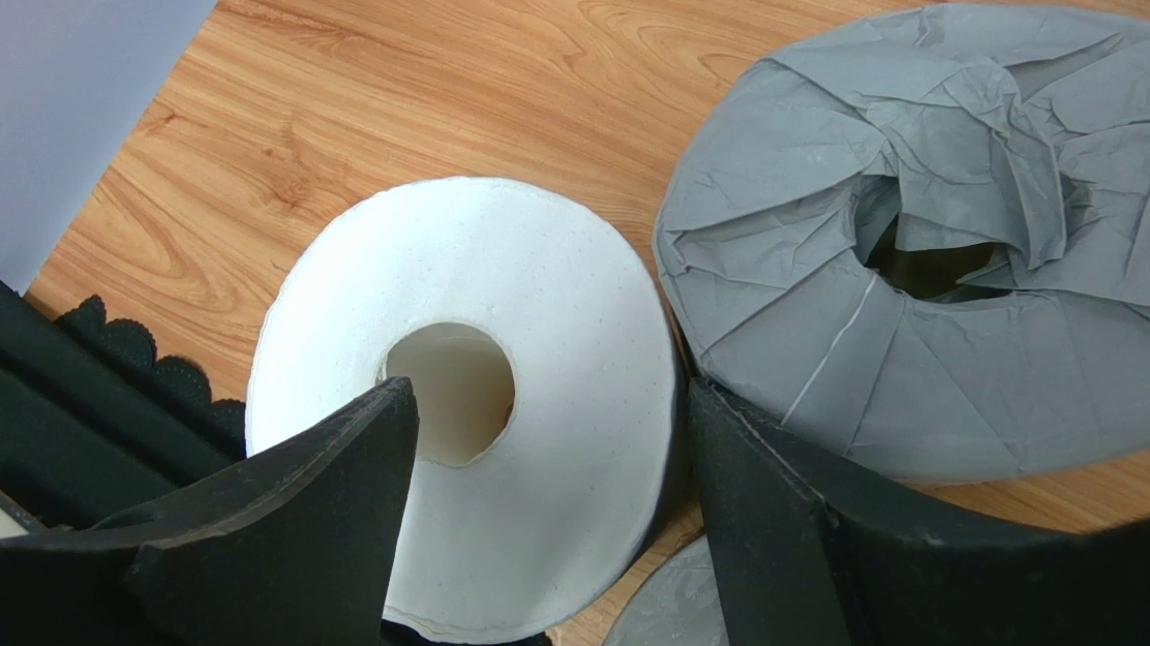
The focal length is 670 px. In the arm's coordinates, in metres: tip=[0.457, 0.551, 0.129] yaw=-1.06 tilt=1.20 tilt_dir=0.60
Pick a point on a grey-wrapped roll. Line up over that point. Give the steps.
Grey-wrapped roll: pixel (975, 291)
Spot straight below the gripper: (553, 396)
Gap right in the picture ~ 0.089 m
Gap up in the picture ~ 0.017 m
Picture right, in the arm's axes = (cos(yaw), sin(yaw)) = (cos(-1.06), sin(-1.06)) = (0.489, -0.872)
Picture up, in the arm's axes = (-sin(yaw), cos(yaw)) = (0.872, 0.489)
Move = gap right * picture right + gap up * picture up = 0.089 * (0.489, -0.872) + 0.017 * (0.872, 0.489) = (0.058, -0.069) m
Target = tip + move = (0.457, 0.551) + (0.058, -0.069) = (0.515, 0.482) m
Length of the move = sqrt(0.058**2 + (-0.069)**2) = 0.090 m
Lined up already (within 0.02 m)? 0.090 >= 0.02, so no
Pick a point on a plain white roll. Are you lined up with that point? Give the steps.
Plain white roll: pixel (571, 291)
Spot straight below the gripper: (553, 396)
Gap right in the picture ~ 0.005 m
Gap up in the picture ~ 0.025 m
Picture right, in the arm's axes = (cos(yaw), sin(yaw)) = (cos(-1.06), sin(-1.06)) = (0.489, -0.872)
Picture up, in the arm's axes = (-sin(yaw), cos(yaw)) = (0.872, 0.489)
Move = gap right * picture right + gap up * picture up = 0.005 * (0.489, -0.872) + 0.025 * (0.872, 0.489) = (0.024, 0.008) m
Target = tip + move = (0.457, 0.551) + (0.024, 0.008) = (0.481, 0.559) m
Length of the move = sqrt(0.024**2 + 0.008**2) = 0.025 m
Lined up (within 0.02 m)? 0.025 >= 0.02, so no
